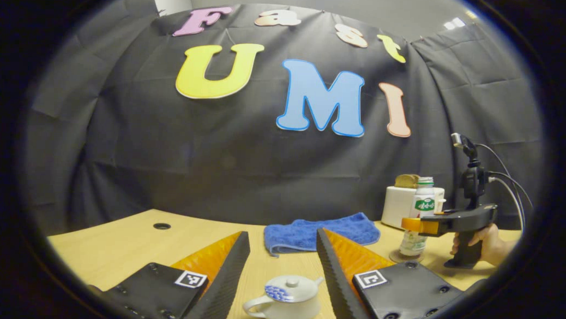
Camera distance of the crumpled blue towel @ <301, 235>, in cm? Tell me briefly.
Answer:
Around 44.5 cm.
What's the depth of the point at <336, 244> in this frame, in cm? Tell me briefly.
Answer:
Maybe 10.9 cm.
Can you tell how far the bottle @ <418, 213> is from the camera, in cm? Tell me briefly.
Answer:
About 27.3 cm.
Estimate, in the real 3D scene, the distance from the point at <336, 244> to the bottle @ <418, 213>. Use cm. Tell me briefly.
Answer:
About 30.4 cm apart.
